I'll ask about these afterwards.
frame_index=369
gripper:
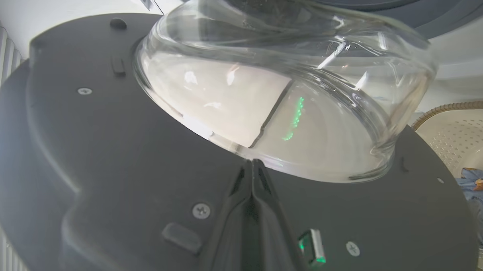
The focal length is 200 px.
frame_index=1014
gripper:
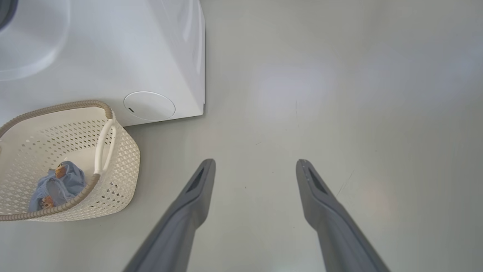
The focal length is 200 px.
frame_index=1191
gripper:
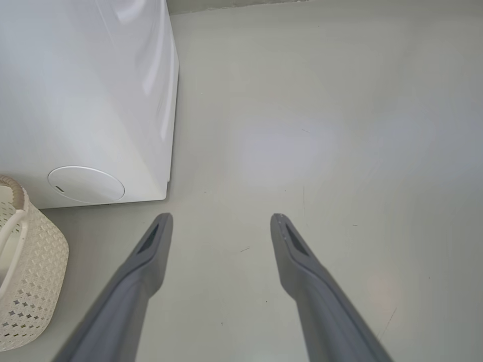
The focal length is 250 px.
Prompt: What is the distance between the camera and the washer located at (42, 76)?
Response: About 7.5 in

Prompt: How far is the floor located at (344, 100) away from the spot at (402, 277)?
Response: About 14.1 in

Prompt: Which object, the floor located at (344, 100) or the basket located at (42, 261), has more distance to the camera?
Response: The floor

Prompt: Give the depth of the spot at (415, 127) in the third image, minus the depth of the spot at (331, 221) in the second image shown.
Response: 17.2 in

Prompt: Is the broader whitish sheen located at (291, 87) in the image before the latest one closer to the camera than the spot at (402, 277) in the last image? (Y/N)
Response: N

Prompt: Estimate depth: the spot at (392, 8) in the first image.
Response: About 9.5 in

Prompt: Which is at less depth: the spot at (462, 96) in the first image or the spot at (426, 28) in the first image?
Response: The spot at (426, 28) in the first image

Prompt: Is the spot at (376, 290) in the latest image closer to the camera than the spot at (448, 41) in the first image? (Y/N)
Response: N

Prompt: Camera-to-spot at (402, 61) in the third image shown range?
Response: About 24.6 in

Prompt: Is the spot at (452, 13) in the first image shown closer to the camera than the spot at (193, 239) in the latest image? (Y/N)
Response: Y

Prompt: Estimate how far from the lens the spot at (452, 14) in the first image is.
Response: About 7.3 in

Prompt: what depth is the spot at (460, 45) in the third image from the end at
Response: About 8.7 in

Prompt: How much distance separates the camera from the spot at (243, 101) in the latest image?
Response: About 21.9 in

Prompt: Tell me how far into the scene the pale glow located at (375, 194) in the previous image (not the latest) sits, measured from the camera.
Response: About 15.0 in

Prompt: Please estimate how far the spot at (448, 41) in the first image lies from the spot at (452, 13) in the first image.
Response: About 2.1 in

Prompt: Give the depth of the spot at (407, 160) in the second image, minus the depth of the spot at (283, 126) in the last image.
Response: -4.3 in

